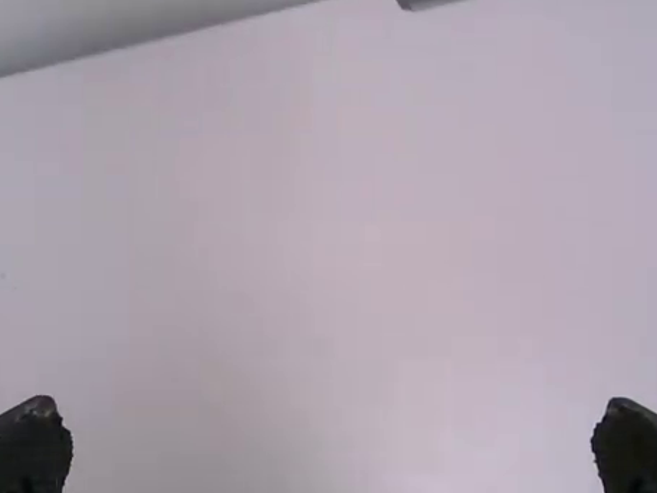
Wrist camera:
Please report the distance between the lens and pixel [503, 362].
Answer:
Depth: 12.1 inches.
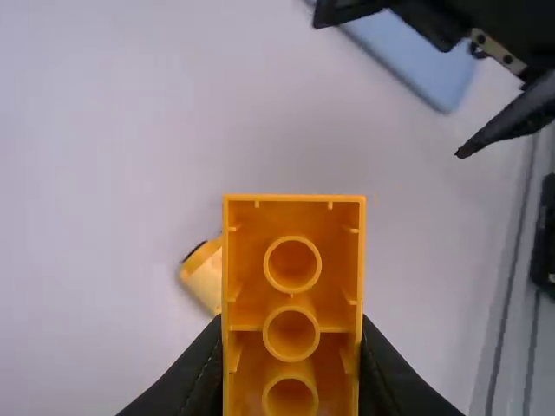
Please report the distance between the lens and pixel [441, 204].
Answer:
Depth: 17.3 inches.
